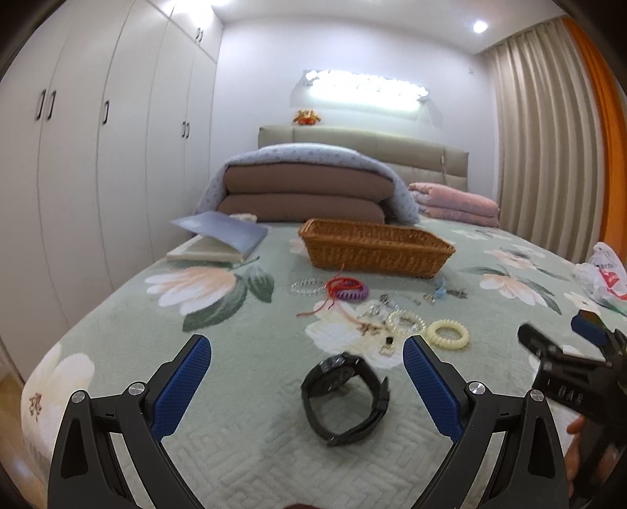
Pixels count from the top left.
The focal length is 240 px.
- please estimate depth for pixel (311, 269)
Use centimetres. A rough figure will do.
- 43 cm
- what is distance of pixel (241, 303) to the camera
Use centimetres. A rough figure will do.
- 31 cm
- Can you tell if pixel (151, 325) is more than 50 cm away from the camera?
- No
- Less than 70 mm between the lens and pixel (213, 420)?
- No
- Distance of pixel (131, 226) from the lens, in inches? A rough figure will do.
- 42 in
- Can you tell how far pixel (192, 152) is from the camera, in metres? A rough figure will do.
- 1.64 m
